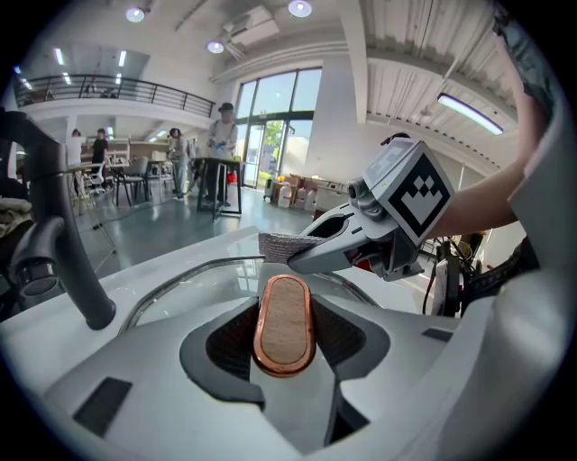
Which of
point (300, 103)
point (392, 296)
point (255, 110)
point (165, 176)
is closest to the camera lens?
point (392, 296)

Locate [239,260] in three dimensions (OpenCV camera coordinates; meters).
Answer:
(-0.080, 0.060, 0.221)

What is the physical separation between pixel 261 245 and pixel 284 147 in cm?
419.4

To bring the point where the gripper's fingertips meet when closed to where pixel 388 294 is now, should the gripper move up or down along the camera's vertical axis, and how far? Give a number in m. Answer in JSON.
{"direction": "down", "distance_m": 0.079}

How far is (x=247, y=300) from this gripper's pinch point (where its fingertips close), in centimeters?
4.1

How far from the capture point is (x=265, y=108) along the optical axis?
3568 millimetres

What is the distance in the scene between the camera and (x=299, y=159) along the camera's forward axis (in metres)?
3.55

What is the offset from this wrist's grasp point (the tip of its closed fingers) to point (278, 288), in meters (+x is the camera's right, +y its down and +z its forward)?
(-0.015, 0.001, 0.000)

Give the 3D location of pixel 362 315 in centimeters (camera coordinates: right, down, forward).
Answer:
(4.3, 5.1, 6.3)

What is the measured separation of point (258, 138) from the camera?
3966mm

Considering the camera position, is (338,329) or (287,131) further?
(287,131)

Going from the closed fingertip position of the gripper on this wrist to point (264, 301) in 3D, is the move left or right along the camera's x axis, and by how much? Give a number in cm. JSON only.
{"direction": "left", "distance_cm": 2.5}

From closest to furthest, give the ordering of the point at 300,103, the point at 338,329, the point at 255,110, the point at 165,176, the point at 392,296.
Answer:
the point at 338,329
the point at 392,296
the point at 165,176
the point at 300,103
the point at 255,110

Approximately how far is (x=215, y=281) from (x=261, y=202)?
9.406 feet

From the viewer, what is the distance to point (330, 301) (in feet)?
0.30

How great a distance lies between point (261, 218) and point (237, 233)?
5.749ft

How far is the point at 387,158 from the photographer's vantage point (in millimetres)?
107

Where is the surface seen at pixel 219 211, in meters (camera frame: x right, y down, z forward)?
(-0.939, -0.205, 1.802)

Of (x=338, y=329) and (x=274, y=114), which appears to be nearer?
(x=338, y=329)

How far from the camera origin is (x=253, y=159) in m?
4.22

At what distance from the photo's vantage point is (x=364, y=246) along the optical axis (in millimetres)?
133

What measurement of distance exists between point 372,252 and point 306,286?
0.08 m

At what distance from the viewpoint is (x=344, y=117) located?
8.552ft

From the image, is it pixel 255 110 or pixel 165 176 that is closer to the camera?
pixel 165 176

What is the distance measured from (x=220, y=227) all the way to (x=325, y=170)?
9.063ft

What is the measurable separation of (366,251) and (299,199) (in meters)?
2.89

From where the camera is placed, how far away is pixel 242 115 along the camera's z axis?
3957mm
